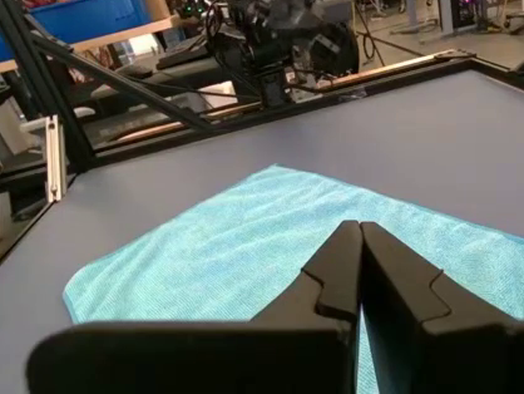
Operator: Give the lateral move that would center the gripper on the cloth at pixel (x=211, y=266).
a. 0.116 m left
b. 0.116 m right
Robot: a
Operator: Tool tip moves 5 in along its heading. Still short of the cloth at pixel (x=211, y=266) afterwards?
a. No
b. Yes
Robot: b
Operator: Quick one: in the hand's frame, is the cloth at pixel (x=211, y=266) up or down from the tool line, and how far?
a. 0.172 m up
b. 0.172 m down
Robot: b
